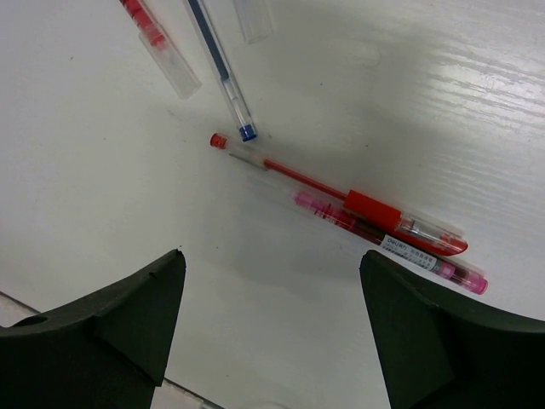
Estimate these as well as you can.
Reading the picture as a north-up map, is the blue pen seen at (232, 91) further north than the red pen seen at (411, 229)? yes
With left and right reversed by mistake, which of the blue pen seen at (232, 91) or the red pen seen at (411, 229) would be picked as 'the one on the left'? the red pen
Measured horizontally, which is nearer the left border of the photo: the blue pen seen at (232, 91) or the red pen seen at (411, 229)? the blue pen
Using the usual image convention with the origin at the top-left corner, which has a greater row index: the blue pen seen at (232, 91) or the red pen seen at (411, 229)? the red pen
